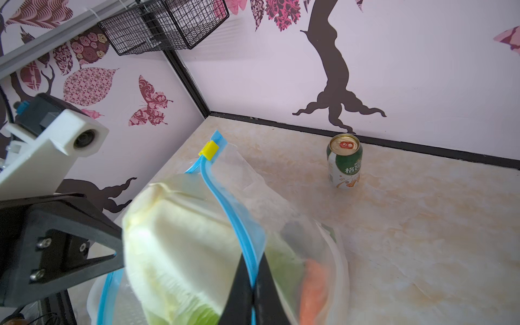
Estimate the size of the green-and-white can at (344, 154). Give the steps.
Physical size ≈ 11.4 cm
Endpoints: (344, 133), (344, 188)
Size in the image = 188 − 133 = 55 px
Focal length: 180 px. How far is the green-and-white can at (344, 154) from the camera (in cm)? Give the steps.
Depth = focal length × physical size / size in the image = 180 × 11.4 / 55 = 37.3 cm
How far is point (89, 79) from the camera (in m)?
0.556
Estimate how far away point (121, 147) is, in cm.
65.6
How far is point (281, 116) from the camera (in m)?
0.642
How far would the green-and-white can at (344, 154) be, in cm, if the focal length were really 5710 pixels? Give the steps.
Depth = focal length × physical size / size in the image = 5710 × 11.4 / 55 = 1183.5 cm
